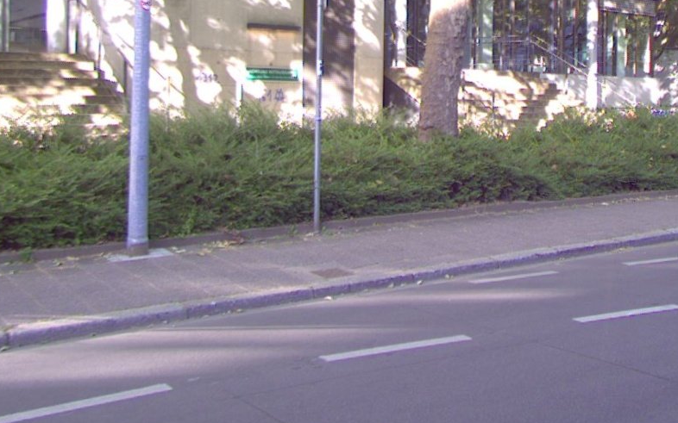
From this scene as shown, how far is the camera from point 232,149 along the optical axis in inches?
387

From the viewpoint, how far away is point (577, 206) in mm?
11527

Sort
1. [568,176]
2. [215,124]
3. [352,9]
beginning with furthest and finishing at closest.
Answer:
[352,9] > [568,176] > [215,124]

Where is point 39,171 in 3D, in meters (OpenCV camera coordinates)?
(-2.88, -0.40, 8.69)

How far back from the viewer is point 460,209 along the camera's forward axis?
10719 mm

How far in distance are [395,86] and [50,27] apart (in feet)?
26.2

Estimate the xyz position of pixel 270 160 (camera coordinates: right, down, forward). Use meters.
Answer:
(-0.76, -0.57, 9.87)

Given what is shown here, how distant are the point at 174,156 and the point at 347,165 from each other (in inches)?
77.1

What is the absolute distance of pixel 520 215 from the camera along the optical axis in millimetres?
10715

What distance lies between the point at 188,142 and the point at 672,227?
19.3 feet

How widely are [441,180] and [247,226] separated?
2.66 m

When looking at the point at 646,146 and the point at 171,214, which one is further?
the point at 646,146

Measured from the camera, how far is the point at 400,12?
68.8ft

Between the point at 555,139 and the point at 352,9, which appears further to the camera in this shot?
the point at 352,9

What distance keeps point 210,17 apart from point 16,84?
13.0 feet

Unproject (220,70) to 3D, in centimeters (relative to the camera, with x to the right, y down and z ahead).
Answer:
(-237, -276, 1750)

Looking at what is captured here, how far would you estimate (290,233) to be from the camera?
936 cm

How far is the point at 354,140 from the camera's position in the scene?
10.7 meters

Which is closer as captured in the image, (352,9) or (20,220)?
(20,220)

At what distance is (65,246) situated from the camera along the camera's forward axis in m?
8.19

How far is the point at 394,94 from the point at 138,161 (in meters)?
12.2

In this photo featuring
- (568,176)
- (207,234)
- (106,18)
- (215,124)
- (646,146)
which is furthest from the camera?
(106,18)

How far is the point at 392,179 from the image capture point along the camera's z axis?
10.4m
